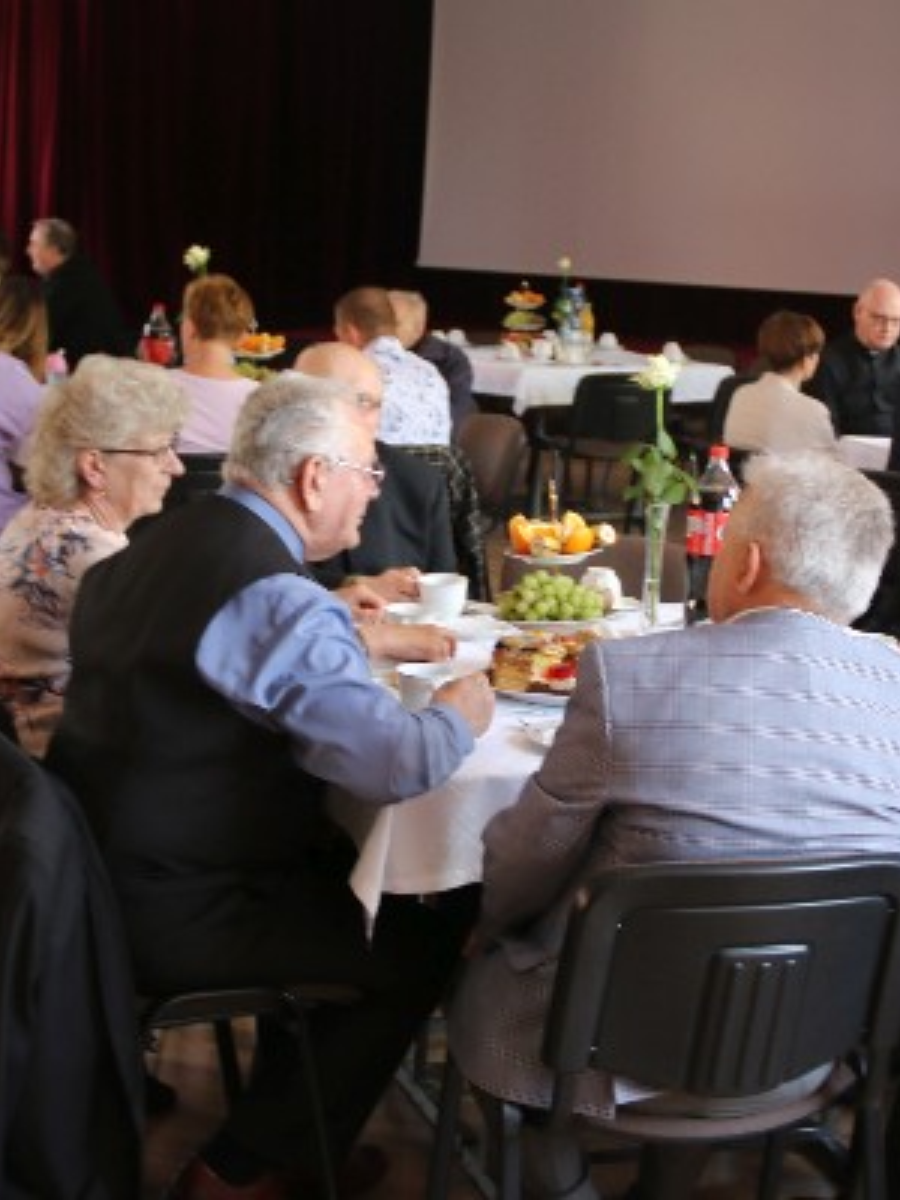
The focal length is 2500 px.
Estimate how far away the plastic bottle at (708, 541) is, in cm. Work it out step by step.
Endpoints: (730, 450), (686, 619)
Real size ≈ 30.7 cm
Size in the image = sqrt((730 - 686)^2 + (619 - 450)^2) = 175 px
Distance from the camera = focal length * real size / size in the image = 2500 * 30.7 / 175 = 438.6 cm
